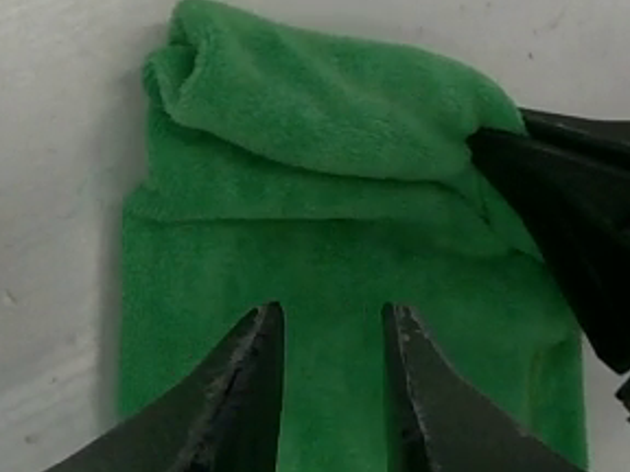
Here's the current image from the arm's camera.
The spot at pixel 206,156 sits 0.23 m from the camera.
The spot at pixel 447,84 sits 0.24 m from the camera.
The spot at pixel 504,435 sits 0.09 m from the camera.
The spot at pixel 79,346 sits 0.23 m from the camera.
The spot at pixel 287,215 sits 0.24 m from the camera.
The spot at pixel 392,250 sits 0.26 m from the camera.
